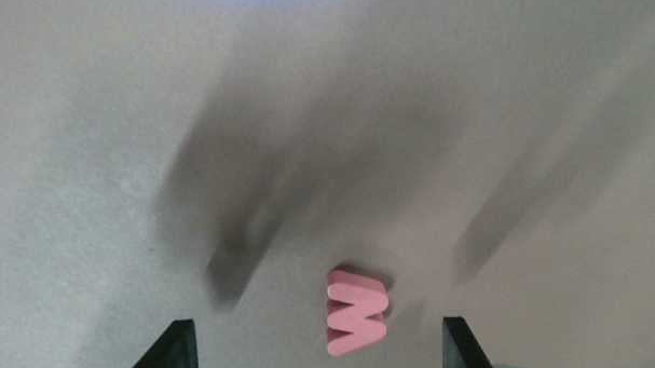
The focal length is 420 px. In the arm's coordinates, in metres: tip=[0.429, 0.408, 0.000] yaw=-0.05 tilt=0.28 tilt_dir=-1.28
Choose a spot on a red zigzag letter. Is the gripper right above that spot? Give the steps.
Red zigzag letter: at (358, 302)
Going straight down, the gripper lands at: (319, 315)
Offset right in the picture ≈ 0.014 m
Offset up in the picture ≈ 0.011 m
Picture right, in the arm's axes = (cos(yaw), sin(yaw)) = (cos(-0.05), sin(-0.05)) = (0.999, -0.050)
Picture up, in the arm's axes = (-sin(yaw), cos(yaw)) = (0.050, 0.999)
Move = offset right × picture right + offset up × picture up = 0.014 × (0.999, -0.050) + 0.011 × (0.050, 0.999) = (0.015, 0.010) m
Goal = tip + move = (0.429, 0.408) + (0.015, 0.010) = (0.444, 0.418) m
Distance to move = √(0.015² + 0.010²) = 0.018 m
Lined up (within 0.02 m)? 0.018 < 0.02, so yes
